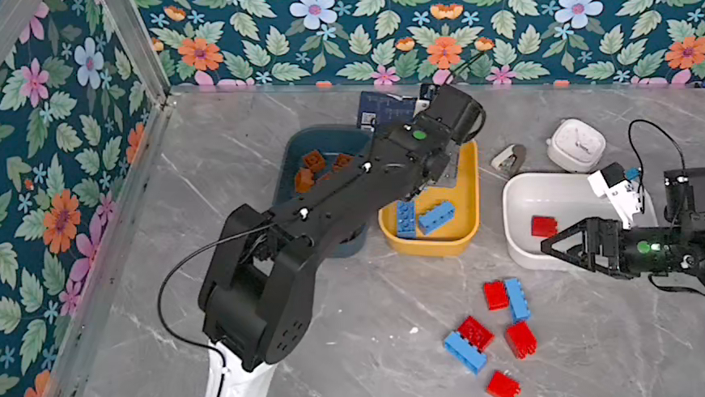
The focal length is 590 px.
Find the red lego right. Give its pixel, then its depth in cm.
(517, 335), 88.1 cm
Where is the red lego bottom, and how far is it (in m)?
(500, 386), 0.853 m
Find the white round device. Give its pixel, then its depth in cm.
(575, 146), 108.8 cm
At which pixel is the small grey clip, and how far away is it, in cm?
(509, 160), 108.7 cm
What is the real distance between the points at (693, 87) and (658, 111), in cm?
12.9
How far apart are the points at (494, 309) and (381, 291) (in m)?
0.180
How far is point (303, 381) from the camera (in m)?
0.863
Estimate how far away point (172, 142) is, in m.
1.156
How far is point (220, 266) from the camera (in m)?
0.546
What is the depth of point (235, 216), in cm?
54.2
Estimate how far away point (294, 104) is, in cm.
119.9
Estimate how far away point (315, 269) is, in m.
0.525
